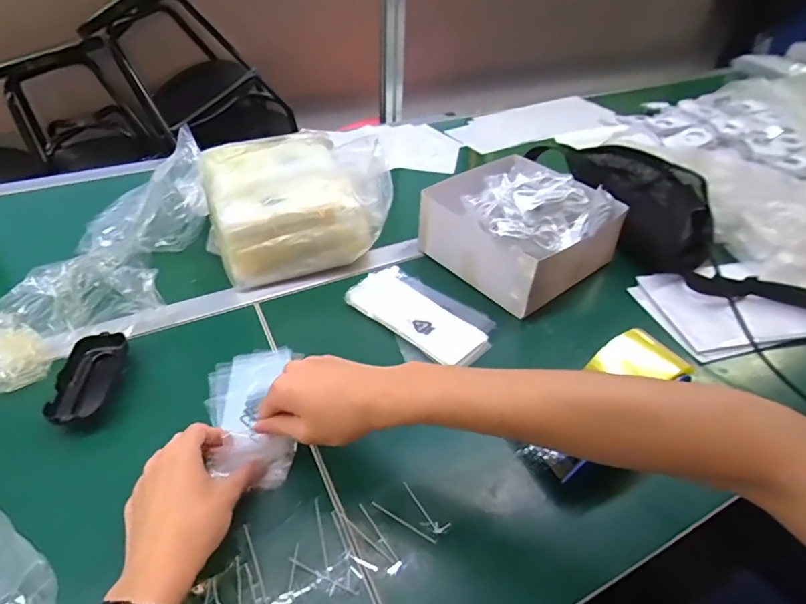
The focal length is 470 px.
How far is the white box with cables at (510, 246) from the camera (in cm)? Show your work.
Opposite edges: (442, 181), (583, 279)
True span ≈ 24.0 cm
Apparent span = √((583 − 442)² + (279 − 181)²) = 172 px
Depth = focal length × true span / apparent span = 470 × 24.0 / 172 = 65.6 cm
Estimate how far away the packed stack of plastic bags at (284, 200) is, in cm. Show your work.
Opposite edges: (205, 196), (393, 196)
True span ≈ 27.4 cm
Apparent span = 393 − 205 = 188 px
Depth = focal length × true span / apparent span = 470 × 27.4 / 188 = 68.5 cm
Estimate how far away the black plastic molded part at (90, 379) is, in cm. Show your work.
Opposite edges: (112, 334), (60, 424)
True span ≈ 10.8 cm
Apparent span = √((112 − 60)² + (424 − 334)²) = 104 px
Depth = focal length × true span / apparent span = 470 × 10.8 / 104 = 48.8 cm
